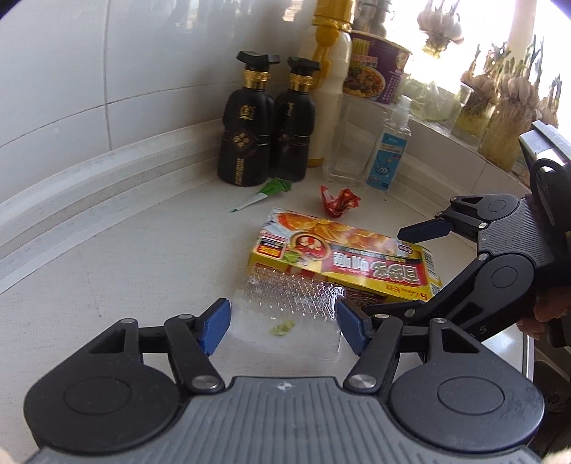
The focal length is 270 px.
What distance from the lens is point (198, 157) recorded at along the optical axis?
0.28 meters

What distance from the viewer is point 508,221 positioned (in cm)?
14.8

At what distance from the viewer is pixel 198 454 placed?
3.6cm

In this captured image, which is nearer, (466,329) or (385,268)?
(466,329)

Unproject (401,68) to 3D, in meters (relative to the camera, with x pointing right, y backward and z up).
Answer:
(0.181, -0.312, 0.263)

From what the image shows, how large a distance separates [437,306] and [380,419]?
0.381 feet

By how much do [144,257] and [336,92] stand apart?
29.0 centimetres

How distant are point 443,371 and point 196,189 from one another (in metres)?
0.28

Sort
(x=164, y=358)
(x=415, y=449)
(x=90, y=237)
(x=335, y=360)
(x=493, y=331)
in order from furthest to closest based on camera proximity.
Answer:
(x=90, y=237)
(x=335, y=360)
(x=164, y=358)
(x=493, y=331)
(x=415, y=449)

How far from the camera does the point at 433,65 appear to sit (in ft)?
0.94

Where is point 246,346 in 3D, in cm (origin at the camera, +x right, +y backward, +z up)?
(-2.4, -16.2, -6.8)

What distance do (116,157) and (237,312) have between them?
0.597 ft

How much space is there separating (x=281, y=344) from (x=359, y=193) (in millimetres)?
238

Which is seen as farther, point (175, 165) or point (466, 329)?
point (175, 165)

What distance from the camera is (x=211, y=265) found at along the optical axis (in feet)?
0.68

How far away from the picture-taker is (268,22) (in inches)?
9.68

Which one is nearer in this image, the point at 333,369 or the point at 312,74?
the point at 333,369

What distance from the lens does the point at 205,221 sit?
24.7 centimetres

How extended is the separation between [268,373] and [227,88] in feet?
0.97

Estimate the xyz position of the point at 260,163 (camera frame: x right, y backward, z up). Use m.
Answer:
(-0.026, -0.290, 0.087)

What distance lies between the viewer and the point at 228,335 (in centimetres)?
16.5

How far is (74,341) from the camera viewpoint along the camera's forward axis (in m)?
0.13

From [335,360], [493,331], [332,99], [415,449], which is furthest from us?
[332,99]
